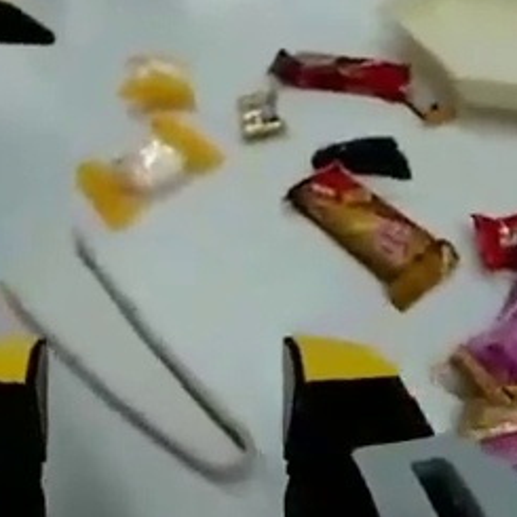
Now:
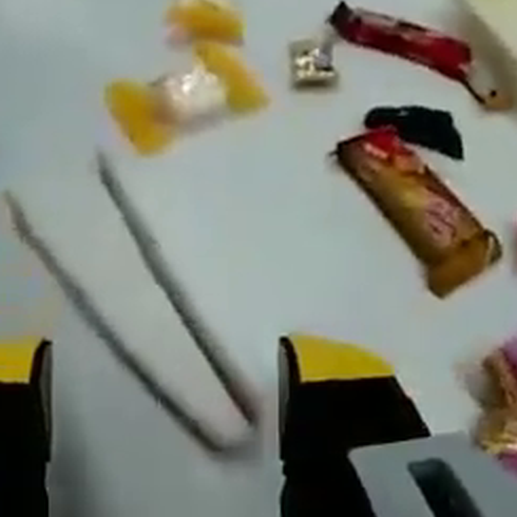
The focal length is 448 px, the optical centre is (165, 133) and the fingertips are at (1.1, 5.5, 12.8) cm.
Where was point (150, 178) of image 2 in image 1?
[124, 250]
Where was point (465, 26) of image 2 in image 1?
[402, 47]
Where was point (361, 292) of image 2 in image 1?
[327, 318]
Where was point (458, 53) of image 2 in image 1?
[397, 76]
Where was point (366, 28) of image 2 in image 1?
[306, 71]
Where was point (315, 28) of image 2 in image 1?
[259, 81]
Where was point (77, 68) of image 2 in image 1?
[48, 153]
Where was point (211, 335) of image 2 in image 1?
[196, 380]
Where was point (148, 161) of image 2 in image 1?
[120, 235]
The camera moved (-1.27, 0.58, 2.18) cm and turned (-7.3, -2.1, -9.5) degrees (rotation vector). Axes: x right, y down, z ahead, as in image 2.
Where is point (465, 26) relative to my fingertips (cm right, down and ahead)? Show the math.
In image 1: (402, 47)
Lens distortion: too large to triangulate
Depth by eye ≈ 25.4 cm
Right of the camera ≈ 20.8 cm
Down from the camera ≈ -7.5 cm
Offset = (right, down, depth) - fingertips = (20.8, -7.5, 25.4) - (1.1, 5.5, 12.8) = (19.7, -13.0, 12.6) cm
Between the fingers? no
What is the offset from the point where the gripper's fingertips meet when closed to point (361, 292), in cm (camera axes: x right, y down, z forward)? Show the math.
In image 1: (327, 318)
Lens distortion: too large to triangulate
Depth by eye ≈ 14.8 cm
Right of the camera ≈ 7.3 cm
Down from the camera ≈ 5.9 cm
Offset = (right, down, depth) - fingertips = (7.3, 5.9, 14.8) - (1.1, 5.5, 12.8) = (6.2, 0.4, 2.0) cm
Between the fingers? no
